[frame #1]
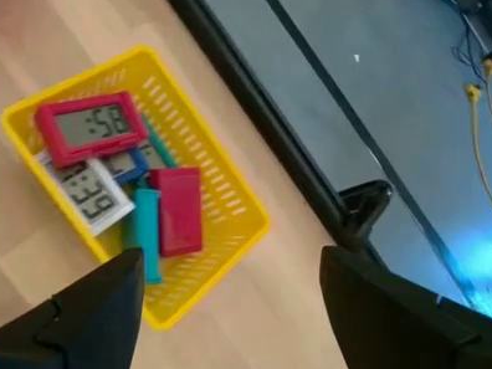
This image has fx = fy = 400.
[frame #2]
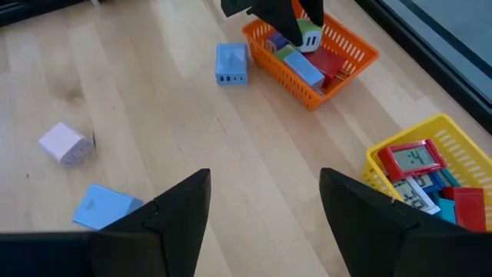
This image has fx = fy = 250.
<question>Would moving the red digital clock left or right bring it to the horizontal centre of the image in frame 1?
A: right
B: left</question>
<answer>A: right</answer>
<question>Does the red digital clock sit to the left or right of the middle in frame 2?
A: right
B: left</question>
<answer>A: right</answer>
